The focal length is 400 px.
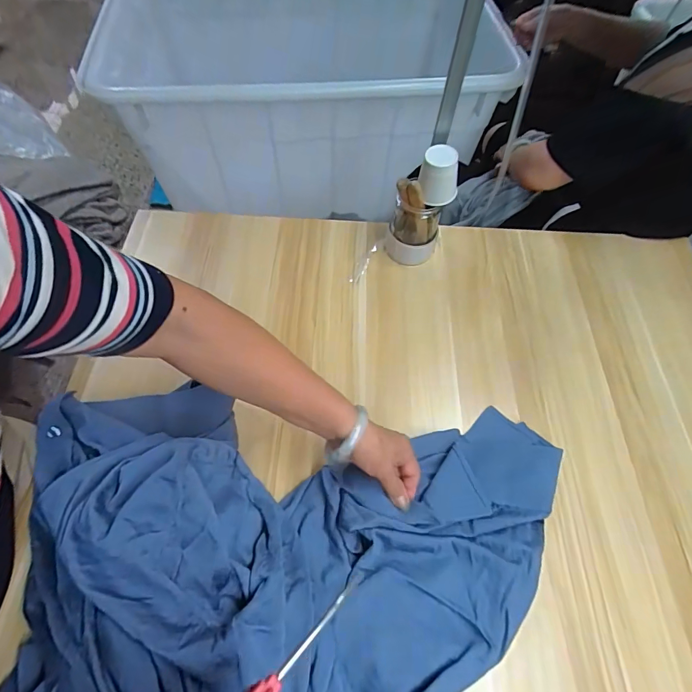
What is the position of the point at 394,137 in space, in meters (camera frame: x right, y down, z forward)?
(0.114, -0.495, 0.952)

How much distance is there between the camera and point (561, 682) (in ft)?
1.363

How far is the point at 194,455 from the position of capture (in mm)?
431

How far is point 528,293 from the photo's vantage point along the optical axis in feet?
2.173

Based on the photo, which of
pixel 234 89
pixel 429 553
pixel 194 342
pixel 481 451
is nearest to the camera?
pixel 194 342

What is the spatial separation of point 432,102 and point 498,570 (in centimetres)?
89.3

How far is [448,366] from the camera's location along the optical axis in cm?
66.7

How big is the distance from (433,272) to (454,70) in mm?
286

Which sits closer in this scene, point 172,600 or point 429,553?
point 172,600

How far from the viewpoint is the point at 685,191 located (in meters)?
0.649

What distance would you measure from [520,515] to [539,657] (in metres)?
0.141

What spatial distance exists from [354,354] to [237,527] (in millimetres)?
289

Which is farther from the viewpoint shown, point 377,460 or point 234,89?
point 234,89

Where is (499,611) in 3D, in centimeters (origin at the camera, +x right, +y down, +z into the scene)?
(16.1, 27.9, 42.1)

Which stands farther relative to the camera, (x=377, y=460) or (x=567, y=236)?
(x=567, y=236)

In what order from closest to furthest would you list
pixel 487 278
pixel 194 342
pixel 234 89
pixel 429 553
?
pixel 194 342
pixel 429 553
pixel 487 278
pixel 234 89

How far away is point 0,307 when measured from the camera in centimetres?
21.5

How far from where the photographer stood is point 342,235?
69.2cm

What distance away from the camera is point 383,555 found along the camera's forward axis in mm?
449

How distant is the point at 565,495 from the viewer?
0.515m

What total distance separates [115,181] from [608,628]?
2.042 meters

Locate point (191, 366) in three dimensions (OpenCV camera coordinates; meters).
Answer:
(-0.145, 0.019, 0.376)

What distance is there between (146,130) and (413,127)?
23.32 inches
